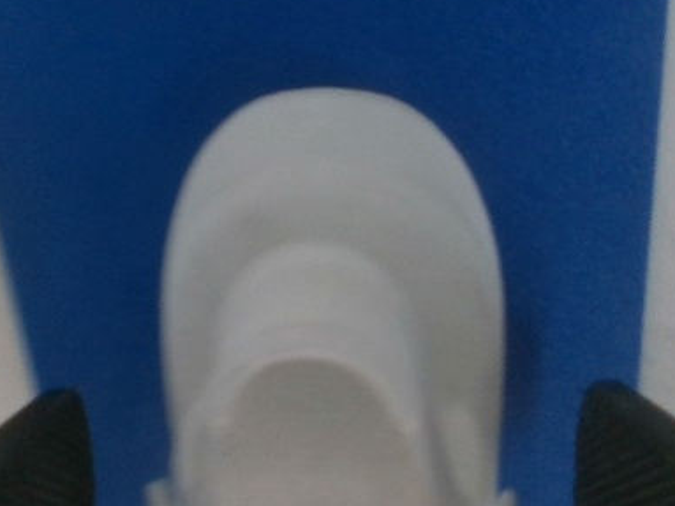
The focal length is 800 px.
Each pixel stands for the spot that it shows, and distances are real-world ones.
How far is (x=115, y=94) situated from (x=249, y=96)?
0.070 feet

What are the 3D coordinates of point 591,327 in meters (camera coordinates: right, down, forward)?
(0.042, 0.012, 0.135)

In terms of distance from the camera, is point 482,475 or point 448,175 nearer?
point 448,175

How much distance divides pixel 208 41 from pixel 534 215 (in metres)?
0.058

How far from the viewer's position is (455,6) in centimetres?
11.7

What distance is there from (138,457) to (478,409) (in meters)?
0.065

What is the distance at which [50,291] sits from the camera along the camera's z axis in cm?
13.9

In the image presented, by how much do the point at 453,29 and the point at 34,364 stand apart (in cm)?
9.4

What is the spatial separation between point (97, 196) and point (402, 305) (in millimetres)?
54

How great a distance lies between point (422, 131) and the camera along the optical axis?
0.406ft

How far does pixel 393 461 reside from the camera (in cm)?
13.3

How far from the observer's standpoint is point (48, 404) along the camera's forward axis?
11.4 centimetres

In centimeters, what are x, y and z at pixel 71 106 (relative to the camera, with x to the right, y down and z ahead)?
(-4.2, -2.3, 12.6)

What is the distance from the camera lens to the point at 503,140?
12.4cm

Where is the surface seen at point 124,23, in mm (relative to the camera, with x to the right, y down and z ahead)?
(-32, -35, 121)

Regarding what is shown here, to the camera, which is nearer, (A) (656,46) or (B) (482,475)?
(A) (656,46)

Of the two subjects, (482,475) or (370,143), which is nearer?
(370,143)

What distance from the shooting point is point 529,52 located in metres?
0.118

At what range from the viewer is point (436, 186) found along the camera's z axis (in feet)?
0.413

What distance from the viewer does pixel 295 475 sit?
0.439 ft

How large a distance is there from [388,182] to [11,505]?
0.070 metres
